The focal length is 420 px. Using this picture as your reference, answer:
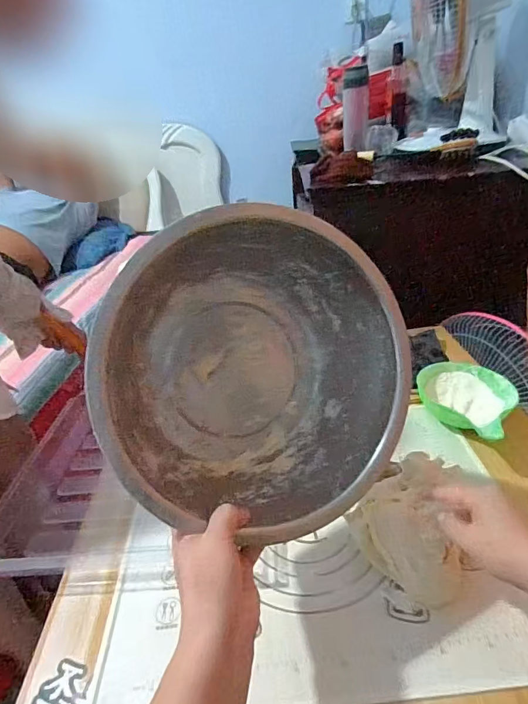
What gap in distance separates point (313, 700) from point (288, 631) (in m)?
0.064

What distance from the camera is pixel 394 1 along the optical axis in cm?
180.9

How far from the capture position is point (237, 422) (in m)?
0.483

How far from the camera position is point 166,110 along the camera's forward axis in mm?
2004

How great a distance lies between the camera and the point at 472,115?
3.885 ft

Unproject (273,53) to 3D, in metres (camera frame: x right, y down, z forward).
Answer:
(0.042, -1.368, 1.913)

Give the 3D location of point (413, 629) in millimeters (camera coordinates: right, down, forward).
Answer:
(155, 287, 432)

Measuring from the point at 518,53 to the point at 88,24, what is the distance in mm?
1605

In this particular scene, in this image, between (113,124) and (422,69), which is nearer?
(422,69)

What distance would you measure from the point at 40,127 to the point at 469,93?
5.484 ft

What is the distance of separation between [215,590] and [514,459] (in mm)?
496

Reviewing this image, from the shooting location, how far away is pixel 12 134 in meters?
1.610

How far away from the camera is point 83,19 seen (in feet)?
5.536

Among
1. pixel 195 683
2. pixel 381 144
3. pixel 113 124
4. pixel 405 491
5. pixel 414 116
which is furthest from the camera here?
pixel 113 124

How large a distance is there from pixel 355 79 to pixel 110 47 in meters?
1.210

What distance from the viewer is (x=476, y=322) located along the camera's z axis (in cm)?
96.0

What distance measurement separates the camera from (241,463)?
0.469m

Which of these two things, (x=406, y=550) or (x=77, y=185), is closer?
(x=406, y=550)

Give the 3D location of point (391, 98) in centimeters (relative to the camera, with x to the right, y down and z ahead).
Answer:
(42.0, -83.2, 137.4)

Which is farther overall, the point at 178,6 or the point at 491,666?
the point at 178,6

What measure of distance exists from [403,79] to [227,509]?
4.854 feet

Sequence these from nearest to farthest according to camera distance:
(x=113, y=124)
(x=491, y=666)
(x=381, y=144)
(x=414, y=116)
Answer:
(x=491, y=666)
(x=381, y=144)
(x=414, y=116)
(x=113, y=124)

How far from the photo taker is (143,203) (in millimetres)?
2119
